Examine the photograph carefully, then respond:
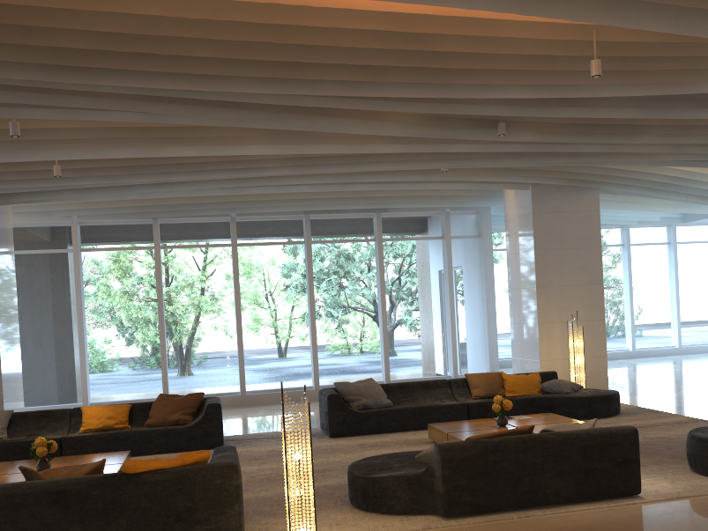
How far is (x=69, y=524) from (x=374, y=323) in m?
10.2

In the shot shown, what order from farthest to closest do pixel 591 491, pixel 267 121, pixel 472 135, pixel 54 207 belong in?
pixel 54 207 → pixel 472 135 → pixel 267 121 → pixel 591 491

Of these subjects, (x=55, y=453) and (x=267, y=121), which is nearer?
(x=267, y=121)

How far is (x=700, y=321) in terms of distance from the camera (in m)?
20.8

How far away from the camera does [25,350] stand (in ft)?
46.1

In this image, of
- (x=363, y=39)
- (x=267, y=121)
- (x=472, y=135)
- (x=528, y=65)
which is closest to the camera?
(x=363, y=39)

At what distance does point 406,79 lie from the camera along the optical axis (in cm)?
688

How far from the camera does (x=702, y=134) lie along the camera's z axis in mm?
9700

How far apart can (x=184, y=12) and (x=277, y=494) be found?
160 inches

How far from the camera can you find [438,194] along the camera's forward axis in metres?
14.3

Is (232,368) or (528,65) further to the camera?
(232,368)

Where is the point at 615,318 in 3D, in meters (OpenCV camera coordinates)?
(6.92, 1.39, 20.34)

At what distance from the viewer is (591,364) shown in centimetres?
1313

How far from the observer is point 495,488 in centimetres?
580

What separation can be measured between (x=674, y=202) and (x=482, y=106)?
11432 mm

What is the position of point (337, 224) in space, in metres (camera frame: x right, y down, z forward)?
(-0.32, -0.77, 15.21)

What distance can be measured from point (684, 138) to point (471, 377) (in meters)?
4.19

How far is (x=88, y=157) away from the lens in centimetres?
902

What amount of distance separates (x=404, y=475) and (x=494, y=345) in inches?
383

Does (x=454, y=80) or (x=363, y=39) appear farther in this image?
(x=454, y=80)

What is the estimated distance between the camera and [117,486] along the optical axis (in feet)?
17.5

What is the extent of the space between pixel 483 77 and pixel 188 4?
261 cm

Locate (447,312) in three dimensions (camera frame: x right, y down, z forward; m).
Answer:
(1.86, 0.93, 15.45)
